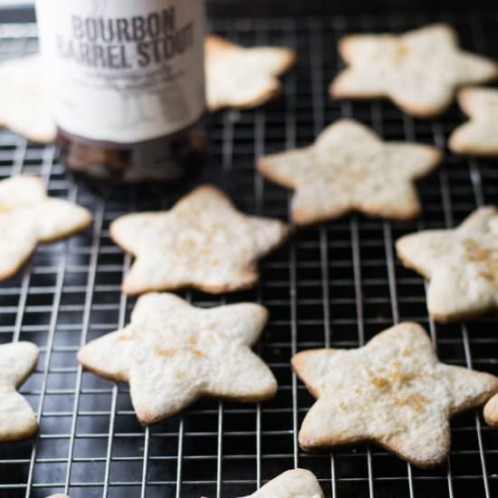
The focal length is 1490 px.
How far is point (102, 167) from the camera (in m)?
0.642
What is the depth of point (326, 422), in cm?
53.7
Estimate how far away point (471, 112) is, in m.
0.691
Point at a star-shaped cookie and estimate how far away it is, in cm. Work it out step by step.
Location: (183, 355)
Opposite edges: (78, 359), (253, 353)
Size in the image = sqrt((253 - 78)**2 + (359 - 353)**2) = 175 px
Actual size ~ 6.6 cm
Distance from the camera = focal length * actual size / size in the image = 1490 * 6.6 / 175 = 56.2 cm
